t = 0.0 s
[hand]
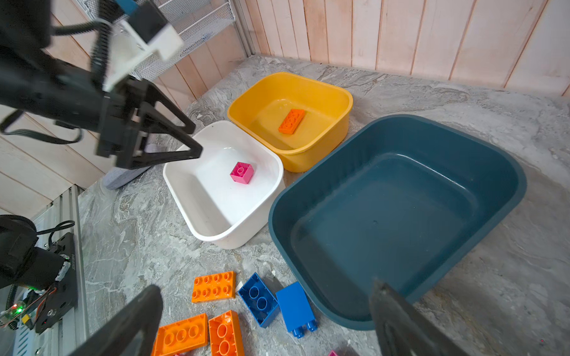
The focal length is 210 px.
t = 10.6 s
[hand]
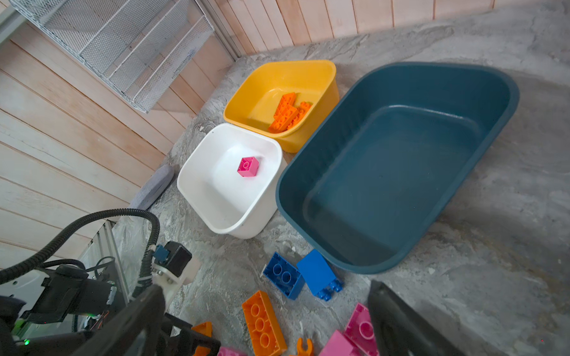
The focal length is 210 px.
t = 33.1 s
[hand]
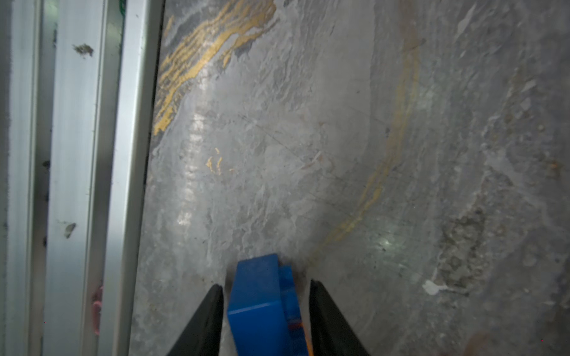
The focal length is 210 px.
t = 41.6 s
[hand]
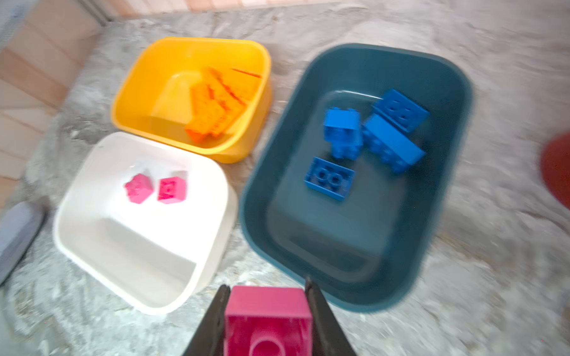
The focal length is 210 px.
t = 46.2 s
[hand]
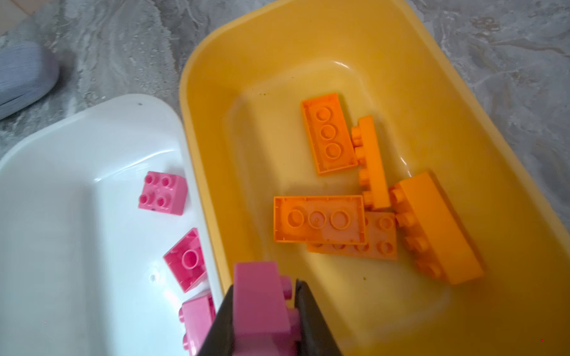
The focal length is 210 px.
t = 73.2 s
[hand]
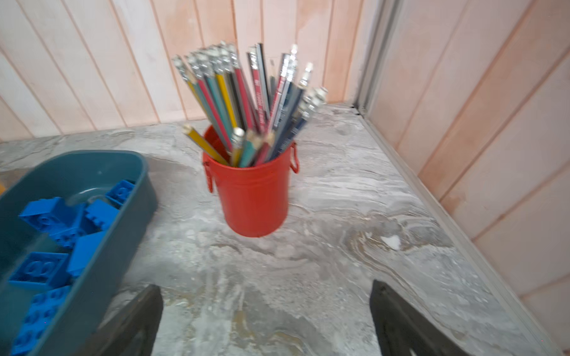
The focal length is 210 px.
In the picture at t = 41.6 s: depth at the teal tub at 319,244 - 25 centimeters
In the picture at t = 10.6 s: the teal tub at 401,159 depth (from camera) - 29 centimeters
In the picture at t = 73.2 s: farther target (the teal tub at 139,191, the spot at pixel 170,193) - The spot at pixel 170,193
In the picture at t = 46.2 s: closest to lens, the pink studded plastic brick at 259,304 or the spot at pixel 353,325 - The pink studded plastic brick at 259,304
